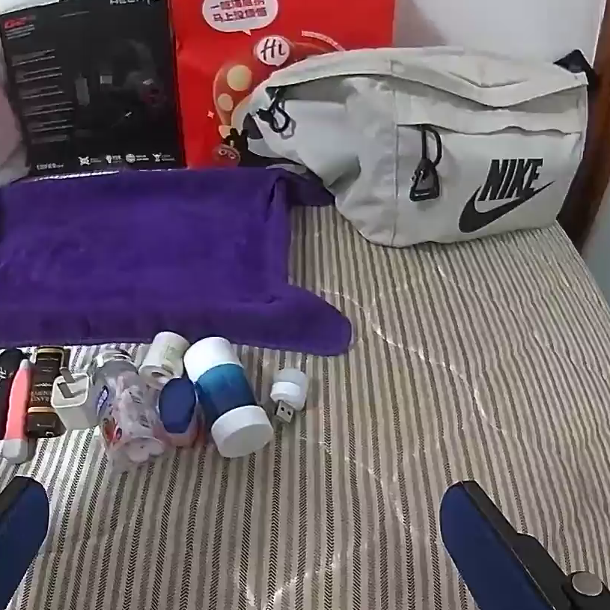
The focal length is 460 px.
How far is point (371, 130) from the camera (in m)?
0.342
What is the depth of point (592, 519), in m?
0.235
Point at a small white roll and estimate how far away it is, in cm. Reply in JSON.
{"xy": [165, 355], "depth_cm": 30.9}
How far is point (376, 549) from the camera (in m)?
0.242
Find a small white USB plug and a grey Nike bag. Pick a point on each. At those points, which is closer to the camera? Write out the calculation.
Small white USB plug: pixel (285, 398), depth ≈ 29.6 cm
Grey Nike bag: pixel (446, 138), depth ≈ 34.2 cm
Depths: 29.6 < 34.2
Closer to the camera: small white USB plug
